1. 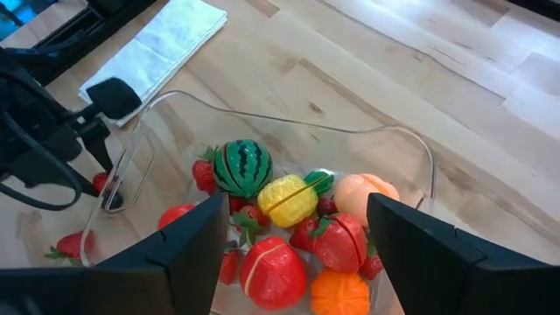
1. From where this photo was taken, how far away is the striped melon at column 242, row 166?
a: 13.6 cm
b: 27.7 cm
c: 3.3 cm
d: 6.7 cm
b
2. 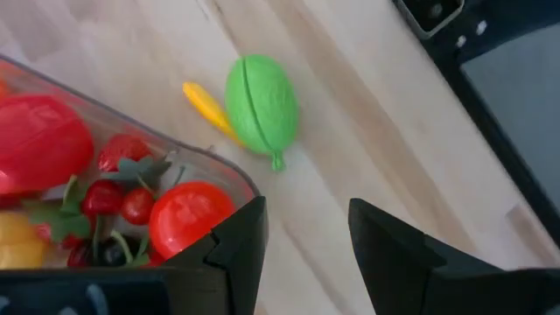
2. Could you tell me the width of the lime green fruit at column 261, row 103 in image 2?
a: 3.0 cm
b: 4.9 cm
b
